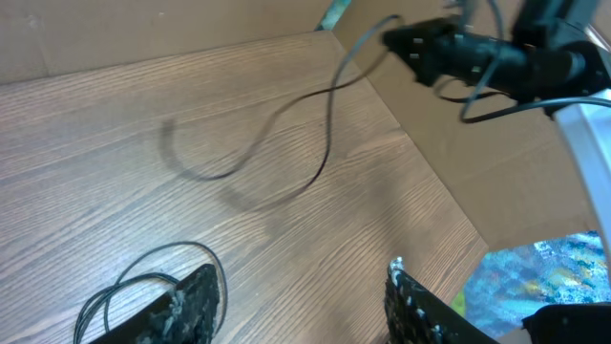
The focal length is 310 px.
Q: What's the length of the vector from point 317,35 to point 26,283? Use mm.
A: 870mm
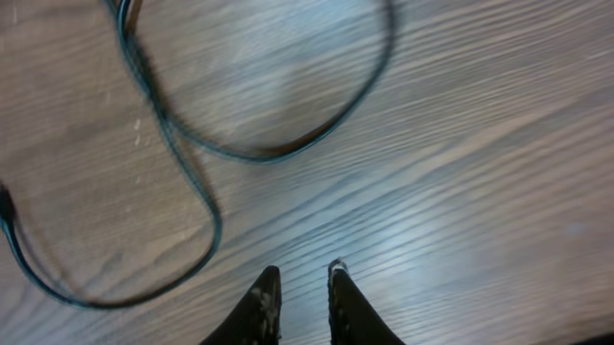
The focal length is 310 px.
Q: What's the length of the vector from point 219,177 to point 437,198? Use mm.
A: 153mm
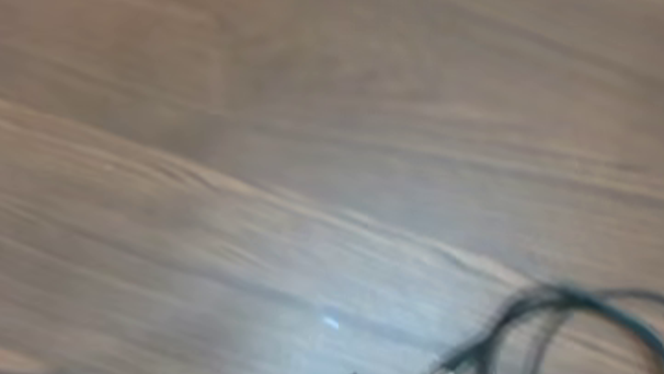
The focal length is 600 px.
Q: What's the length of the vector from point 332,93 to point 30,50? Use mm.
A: 229mm
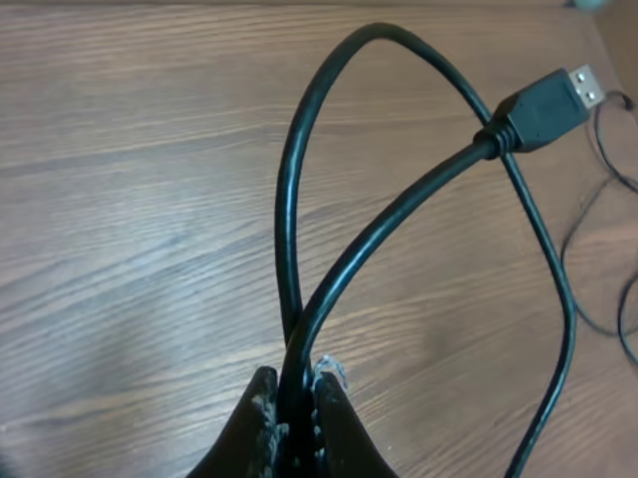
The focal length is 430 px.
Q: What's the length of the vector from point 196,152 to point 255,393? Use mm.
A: 396mm
